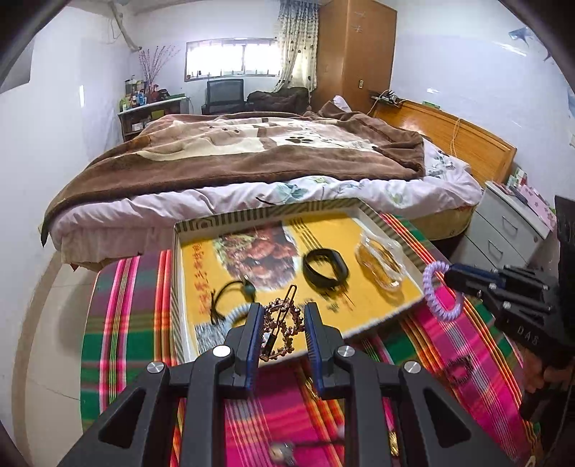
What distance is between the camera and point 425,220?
2.490 feet

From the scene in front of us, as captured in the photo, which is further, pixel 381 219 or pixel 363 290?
pixel 381 219

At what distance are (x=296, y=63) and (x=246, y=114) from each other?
1255 millimetres

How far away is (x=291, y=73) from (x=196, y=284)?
2.749 metres

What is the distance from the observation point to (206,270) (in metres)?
0.280

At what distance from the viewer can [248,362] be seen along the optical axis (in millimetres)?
75

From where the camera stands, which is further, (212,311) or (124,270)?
(124,270)

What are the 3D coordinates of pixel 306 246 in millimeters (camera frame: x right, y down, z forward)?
(32, -8, 328)

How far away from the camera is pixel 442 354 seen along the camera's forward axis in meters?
0.203

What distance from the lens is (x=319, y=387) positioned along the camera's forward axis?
68 millimetres

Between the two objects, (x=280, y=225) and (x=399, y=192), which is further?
(x=399, y=192)

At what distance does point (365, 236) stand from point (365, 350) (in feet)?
0.504

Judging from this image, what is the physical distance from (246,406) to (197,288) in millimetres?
153

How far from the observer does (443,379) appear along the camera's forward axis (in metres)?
0.174

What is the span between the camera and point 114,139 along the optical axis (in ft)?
4.891

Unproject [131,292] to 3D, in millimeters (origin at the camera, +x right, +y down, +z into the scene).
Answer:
(-207, 56, 241)

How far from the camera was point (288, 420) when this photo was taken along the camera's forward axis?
157 mm
